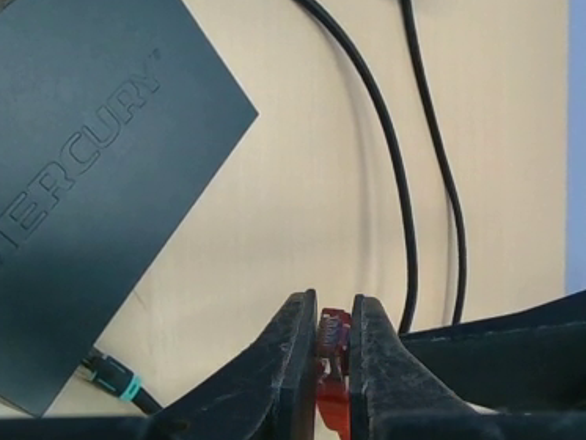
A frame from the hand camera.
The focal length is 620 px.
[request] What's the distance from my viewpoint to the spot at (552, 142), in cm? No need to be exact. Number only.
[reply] 68
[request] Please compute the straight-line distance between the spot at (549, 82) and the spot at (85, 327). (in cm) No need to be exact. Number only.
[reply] 60
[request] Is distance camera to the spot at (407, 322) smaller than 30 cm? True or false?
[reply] False
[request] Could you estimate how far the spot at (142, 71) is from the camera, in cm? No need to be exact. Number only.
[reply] 24
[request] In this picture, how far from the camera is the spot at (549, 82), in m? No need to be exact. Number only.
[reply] 0.66
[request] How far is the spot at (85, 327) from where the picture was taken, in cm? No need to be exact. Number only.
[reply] 23
